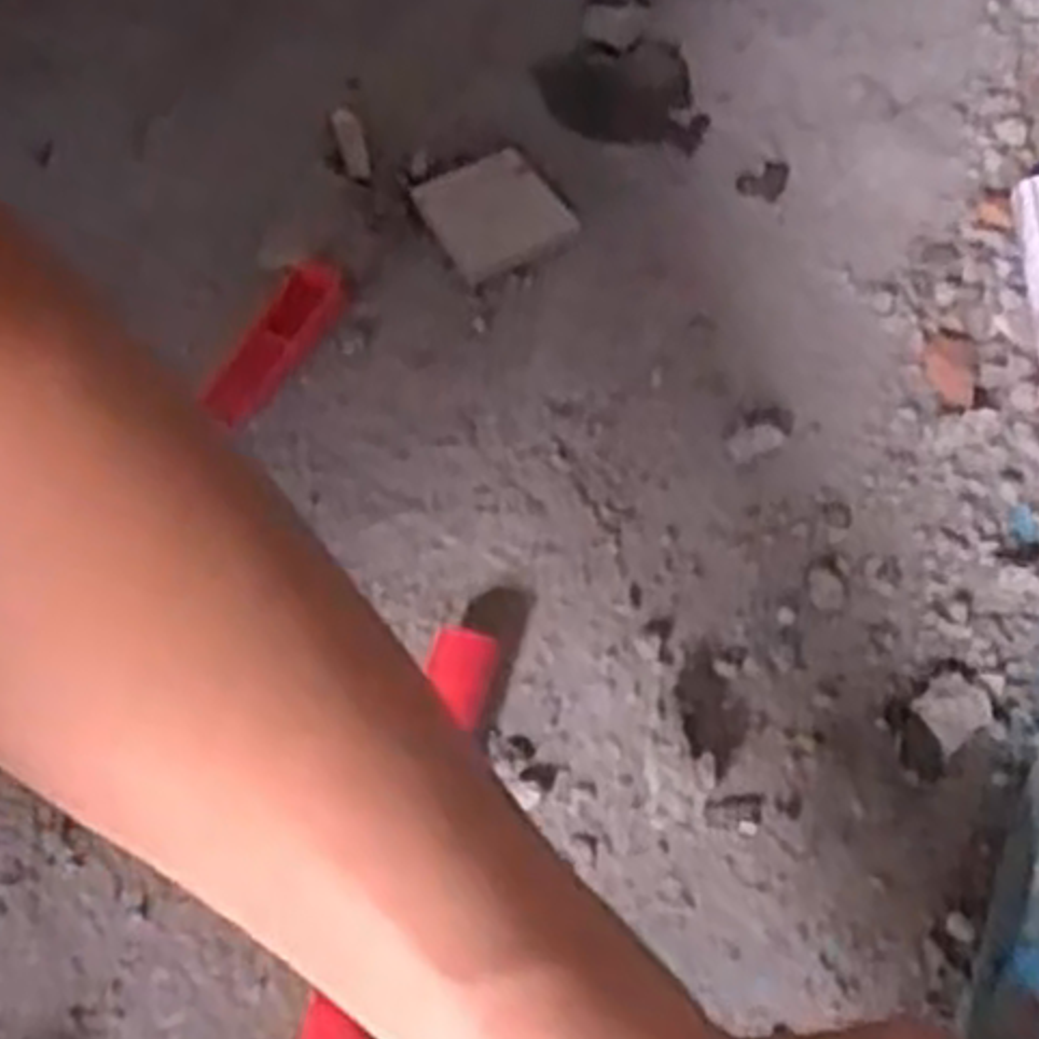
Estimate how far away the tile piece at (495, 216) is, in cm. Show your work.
Endpoints: (438, 247), (553, 189)
Real size: about 4.7 cm
Apparent size = sqrt((553 - 438)^2 + (247 - 189)^2) = 129 px
Focal length: about 1590 px
Distance from the camera = focal length * real size / apparent size = 1590 * 4.7 / 129 = 57.9 cm
